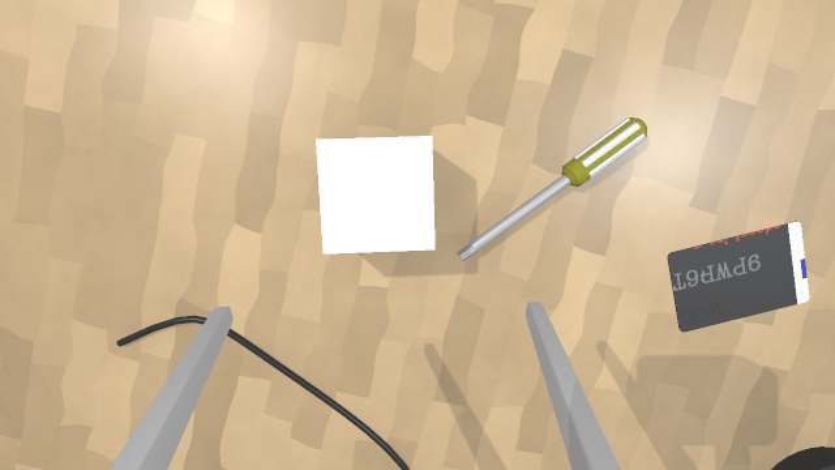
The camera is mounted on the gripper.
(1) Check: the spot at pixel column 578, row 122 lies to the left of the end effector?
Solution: No
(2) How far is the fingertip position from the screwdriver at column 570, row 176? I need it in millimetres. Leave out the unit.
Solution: 162
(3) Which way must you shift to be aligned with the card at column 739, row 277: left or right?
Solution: right
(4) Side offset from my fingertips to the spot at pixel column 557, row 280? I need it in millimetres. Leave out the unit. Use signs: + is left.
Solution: -102
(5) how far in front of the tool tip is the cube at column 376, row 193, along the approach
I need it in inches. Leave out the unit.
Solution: 3.3
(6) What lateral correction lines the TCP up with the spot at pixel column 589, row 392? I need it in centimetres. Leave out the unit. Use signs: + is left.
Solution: -12.6
